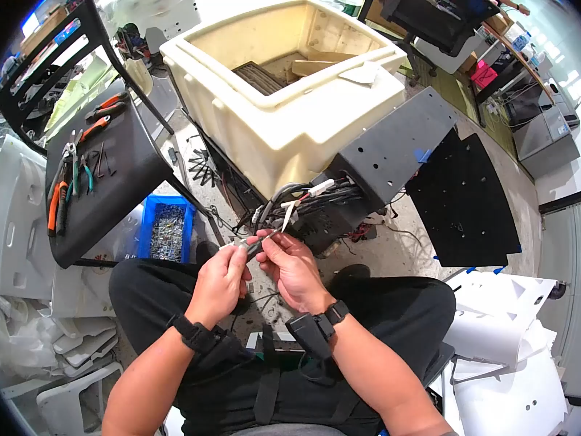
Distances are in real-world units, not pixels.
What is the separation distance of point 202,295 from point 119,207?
0.968 feet

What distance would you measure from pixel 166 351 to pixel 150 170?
33.7 centimetres

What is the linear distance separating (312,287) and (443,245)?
444 mm

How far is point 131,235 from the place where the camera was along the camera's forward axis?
0.665 meters

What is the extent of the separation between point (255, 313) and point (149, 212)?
546 mm

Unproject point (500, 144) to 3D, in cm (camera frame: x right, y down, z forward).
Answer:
(179.2, -68.2, 121.4)

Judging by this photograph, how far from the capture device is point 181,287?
14.50 inches

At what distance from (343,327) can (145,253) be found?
75.7cm

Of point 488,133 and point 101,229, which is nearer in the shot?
point 101,229

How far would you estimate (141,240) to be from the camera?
0.689 meters

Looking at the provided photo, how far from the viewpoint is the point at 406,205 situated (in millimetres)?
892

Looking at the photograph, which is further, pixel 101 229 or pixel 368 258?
pixel 368 258

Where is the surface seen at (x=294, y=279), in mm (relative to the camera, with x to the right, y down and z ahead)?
(5, 82, 292)

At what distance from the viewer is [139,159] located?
1.218ft

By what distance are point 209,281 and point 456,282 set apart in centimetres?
99.9

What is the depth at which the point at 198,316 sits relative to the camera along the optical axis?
0.244 metres

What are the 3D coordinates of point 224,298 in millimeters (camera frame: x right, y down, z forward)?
(-83, 99, 260)

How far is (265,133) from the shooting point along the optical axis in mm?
246

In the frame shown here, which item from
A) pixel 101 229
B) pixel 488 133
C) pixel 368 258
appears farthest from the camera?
pixel 488 133

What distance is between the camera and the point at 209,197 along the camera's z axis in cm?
82.8

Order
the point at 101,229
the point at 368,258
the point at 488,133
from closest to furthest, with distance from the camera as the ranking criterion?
the point at 101,229 → the point at 368,258 → the point at 488,133

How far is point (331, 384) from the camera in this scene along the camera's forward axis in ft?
0.954
